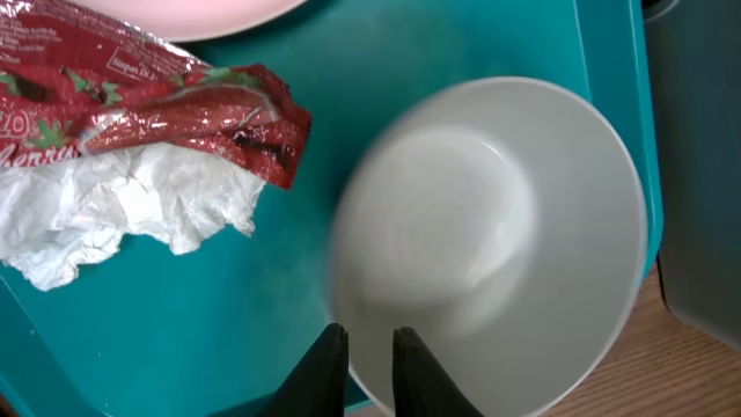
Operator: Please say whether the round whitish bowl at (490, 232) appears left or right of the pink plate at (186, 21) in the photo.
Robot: Right.
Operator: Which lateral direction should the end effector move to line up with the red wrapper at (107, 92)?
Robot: Left.
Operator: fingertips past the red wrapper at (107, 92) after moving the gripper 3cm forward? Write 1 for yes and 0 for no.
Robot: 0
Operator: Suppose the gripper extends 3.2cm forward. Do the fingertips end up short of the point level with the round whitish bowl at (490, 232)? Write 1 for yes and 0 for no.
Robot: 1
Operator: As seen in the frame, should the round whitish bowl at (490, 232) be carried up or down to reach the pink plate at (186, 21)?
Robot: Up.
